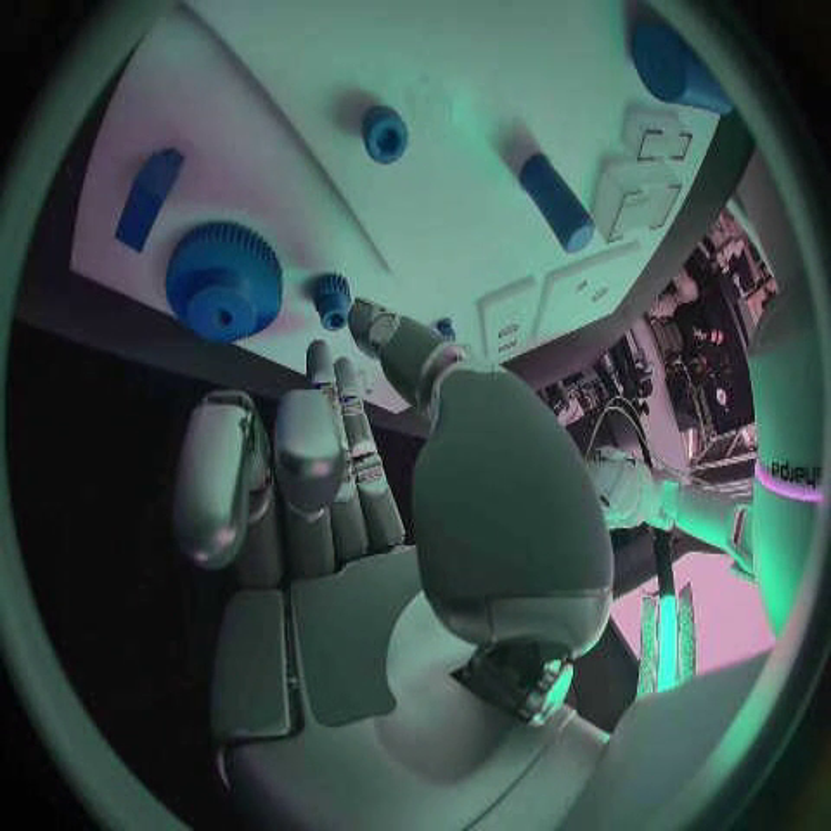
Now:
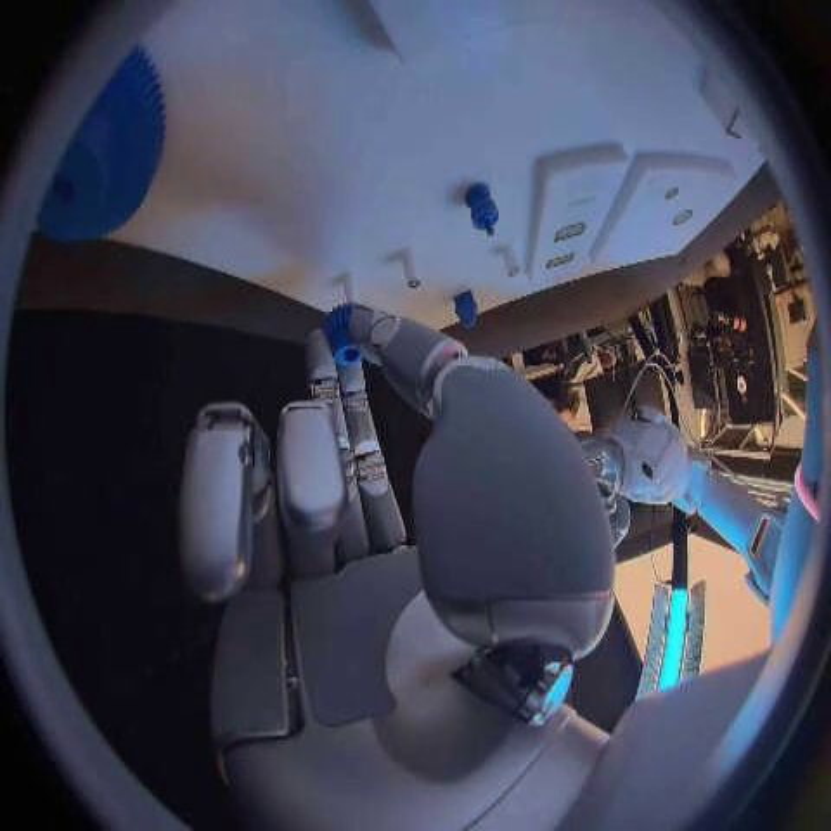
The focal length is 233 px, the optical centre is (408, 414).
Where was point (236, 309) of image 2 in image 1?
[283, 390]
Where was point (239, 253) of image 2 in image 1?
[301, 362]
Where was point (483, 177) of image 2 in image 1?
[446, 317]
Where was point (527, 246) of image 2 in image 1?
[481, 342]
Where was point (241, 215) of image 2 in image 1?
[308, 344]
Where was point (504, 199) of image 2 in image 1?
[460, 324]
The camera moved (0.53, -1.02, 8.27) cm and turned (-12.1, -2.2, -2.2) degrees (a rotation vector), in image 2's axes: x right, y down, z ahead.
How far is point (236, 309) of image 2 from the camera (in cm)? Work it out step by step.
Match in image 1: (283, 390)
Lens distortion: too large to triangulate
Depth: about 13.6 cm
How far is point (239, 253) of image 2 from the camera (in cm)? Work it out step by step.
Match in image 1: (301, 362)
Lens distortion: too large to triangulate
Depth: about 8.9 cm
